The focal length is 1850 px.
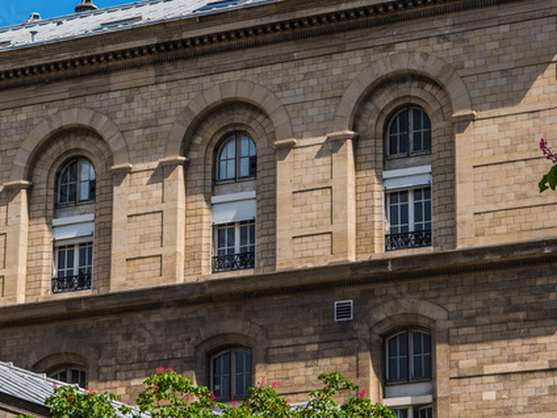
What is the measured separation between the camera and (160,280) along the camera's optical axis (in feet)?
154

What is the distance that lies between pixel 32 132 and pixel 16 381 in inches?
627

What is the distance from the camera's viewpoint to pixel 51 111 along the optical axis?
49.5 metres

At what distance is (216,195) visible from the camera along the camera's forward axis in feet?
156

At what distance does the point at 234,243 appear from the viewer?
1842 inches

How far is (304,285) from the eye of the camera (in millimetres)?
44793

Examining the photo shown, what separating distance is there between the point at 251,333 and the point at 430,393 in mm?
4716

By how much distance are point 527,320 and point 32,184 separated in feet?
47.3

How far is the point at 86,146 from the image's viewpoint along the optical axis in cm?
4915

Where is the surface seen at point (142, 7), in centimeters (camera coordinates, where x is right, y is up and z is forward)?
(-404, 599, 5476)

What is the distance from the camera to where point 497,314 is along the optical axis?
42.9 metres

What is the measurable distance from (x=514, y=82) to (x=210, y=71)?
819 centimetres

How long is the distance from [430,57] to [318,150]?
142 inches

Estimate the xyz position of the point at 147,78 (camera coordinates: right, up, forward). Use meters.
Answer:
(-3.44, 3.44, 48.59)

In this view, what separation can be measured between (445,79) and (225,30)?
6.10 m

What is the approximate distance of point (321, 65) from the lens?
153 ft

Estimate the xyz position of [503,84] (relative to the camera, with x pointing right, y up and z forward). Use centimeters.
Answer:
(540, 298, 4445)

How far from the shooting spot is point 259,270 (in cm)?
4604
